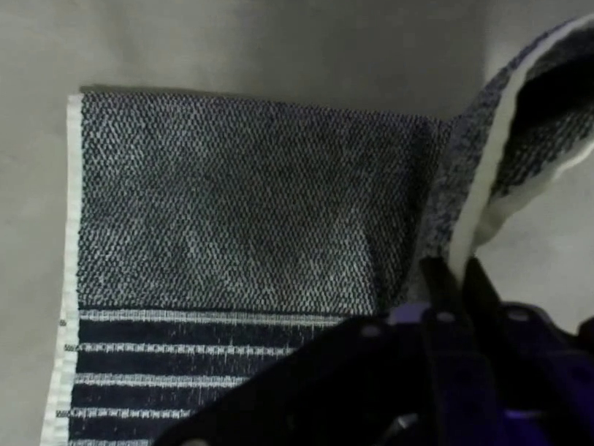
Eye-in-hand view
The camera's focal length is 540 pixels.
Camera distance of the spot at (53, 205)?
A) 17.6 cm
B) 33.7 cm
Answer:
B
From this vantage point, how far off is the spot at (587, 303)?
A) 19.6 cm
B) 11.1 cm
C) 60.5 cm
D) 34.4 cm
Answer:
D
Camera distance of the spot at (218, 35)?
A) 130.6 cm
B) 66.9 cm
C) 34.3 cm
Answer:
C
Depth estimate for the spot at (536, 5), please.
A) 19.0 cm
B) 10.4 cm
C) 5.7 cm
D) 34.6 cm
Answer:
D
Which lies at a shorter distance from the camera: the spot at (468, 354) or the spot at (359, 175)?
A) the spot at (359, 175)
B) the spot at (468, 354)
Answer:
B
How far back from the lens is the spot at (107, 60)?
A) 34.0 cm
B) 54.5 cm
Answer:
A
